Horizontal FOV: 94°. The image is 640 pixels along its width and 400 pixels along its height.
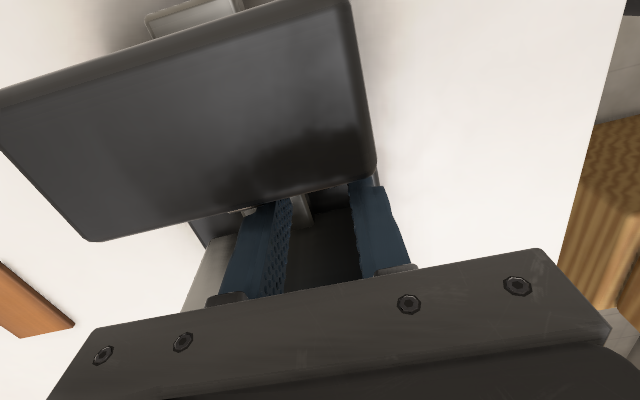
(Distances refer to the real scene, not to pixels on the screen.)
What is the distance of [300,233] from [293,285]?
0.127 feet

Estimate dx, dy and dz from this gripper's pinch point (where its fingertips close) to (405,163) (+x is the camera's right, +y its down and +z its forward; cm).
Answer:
(6.0, -1.7, 4.9)

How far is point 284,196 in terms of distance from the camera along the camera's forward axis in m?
0.10

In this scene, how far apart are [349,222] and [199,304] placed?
0.09m

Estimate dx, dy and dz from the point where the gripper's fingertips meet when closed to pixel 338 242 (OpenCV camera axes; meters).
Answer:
(0.011, 0.031, 0.009)

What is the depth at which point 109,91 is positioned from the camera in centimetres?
8.2

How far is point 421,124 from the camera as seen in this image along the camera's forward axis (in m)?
0.19

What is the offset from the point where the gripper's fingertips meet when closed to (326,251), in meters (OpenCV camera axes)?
(0.005, 0.036, 0.006)

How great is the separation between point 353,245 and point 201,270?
9.0 centimetres

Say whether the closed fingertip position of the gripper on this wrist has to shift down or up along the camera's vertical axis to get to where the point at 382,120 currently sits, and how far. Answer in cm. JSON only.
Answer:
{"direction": "up", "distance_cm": 4.2}

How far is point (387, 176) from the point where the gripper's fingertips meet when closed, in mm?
73

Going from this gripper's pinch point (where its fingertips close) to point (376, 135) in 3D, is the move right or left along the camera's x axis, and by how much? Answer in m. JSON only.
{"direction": "right", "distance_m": 0.038}

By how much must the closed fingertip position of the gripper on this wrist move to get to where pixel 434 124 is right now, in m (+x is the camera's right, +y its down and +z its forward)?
(0.074, -0.040, 0.034)

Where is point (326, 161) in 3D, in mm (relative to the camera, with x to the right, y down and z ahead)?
(2, -12, 96)

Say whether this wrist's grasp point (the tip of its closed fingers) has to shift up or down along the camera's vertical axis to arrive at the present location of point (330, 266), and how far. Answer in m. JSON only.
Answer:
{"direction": "down", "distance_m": 0.042}

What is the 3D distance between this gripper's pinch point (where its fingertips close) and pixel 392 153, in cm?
7.1

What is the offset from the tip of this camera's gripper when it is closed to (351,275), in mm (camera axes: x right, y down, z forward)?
(16, 44, -12)

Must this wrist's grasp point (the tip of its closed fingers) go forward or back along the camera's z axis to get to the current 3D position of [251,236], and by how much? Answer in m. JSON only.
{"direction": "back", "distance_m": 0.040}

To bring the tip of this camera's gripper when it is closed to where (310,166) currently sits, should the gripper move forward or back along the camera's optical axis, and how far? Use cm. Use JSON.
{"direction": "back", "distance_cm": 5.7}

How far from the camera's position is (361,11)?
15.4 centimetres
